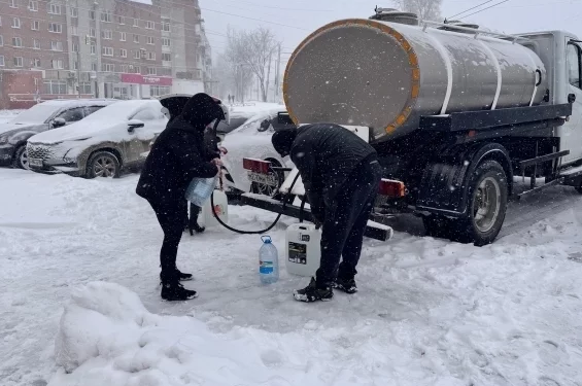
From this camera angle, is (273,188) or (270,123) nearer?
(273,188)

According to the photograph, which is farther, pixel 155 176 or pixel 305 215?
pixel 305 215

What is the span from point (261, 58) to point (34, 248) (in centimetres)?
7532

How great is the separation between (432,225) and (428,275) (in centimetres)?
118

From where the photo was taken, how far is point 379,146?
18.7 feet

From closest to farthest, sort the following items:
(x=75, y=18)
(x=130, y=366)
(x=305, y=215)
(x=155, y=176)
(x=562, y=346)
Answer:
(x=130, y=366)
(x=562, y=346)
(x=155, y=176)
(x=305, y=215)
(x=75, y=18)

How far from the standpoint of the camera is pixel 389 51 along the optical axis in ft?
16.4

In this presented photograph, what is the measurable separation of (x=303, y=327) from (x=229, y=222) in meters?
3.31

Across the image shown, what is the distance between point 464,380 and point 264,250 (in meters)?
2.13

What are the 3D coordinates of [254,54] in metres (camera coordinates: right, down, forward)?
(-5.64, -21.73, 77.90)

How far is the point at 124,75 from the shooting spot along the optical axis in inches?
2442

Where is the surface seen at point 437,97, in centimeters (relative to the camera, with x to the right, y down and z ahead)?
(150, -98, 513)

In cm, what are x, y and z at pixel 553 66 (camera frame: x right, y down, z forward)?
(373, -180, 710)

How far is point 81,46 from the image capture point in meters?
59.5

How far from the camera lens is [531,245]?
19.1ft

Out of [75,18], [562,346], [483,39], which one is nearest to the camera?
[562,346]

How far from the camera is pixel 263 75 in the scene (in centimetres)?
7643

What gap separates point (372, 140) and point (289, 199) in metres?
1.09

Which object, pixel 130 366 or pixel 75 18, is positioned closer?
pixel 130 366

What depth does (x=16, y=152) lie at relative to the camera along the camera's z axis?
37.1 feet

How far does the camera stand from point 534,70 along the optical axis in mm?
6702

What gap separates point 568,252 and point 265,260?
11.2ft

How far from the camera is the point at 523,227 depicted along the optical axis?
22.0 feet
